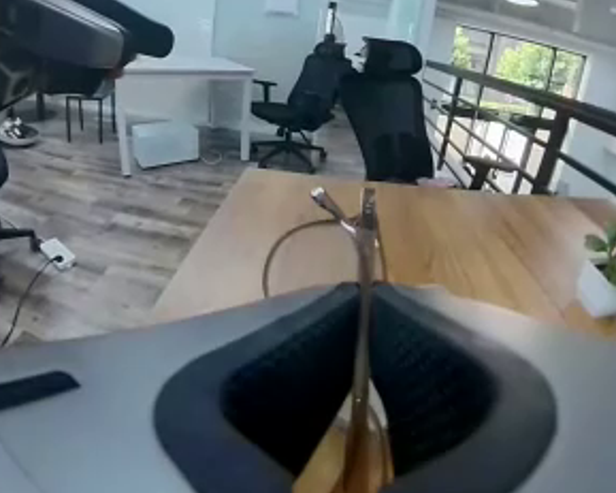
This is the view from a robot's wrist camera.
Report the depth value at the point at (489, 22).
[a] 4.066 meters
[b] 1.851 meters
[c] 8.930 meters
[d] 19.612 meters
a
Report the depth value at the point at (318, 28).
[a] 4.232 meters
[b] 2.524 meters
b
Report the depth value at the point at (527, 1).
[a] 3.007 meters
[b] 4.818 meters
a
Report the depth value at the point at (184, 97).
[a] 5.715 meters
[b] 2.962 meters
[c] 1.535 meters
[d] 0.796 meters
b
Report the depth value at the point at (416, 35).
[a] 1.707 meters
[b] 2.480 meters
b
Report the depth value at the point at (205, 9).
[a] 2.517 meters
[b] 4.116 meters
a
